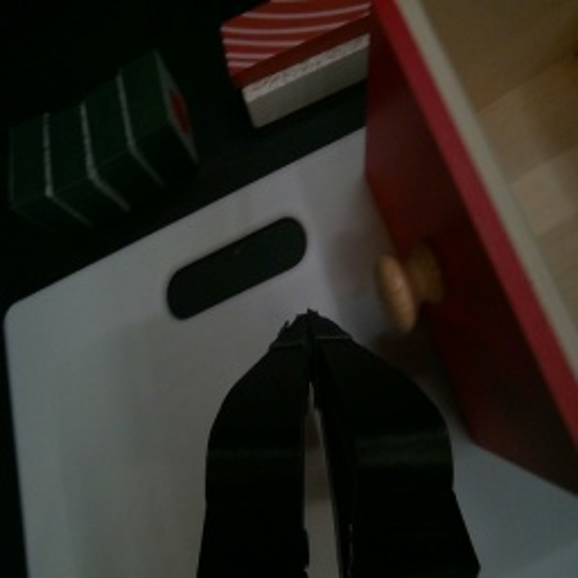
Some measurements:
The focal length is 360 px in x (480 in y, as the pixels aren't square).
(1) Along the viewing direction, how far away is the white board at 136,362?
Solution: roughly 19.1 cm
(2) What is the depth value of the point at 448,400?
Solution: roughly 16.7 cm
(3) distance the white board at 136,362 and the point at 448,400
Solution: roughly 16.0 cm
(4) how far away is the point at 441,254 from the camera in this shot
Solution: roughly 12.0 cm
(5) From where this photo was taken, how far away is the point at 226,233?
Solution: roughly 19.8 cm
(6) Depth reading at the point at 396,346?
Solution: roughly 17.4 cm
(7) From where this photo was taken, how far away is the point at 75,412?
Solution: roughly 19.1 cm
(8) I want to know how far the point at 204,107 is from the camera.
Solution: roughly 21.4 cm
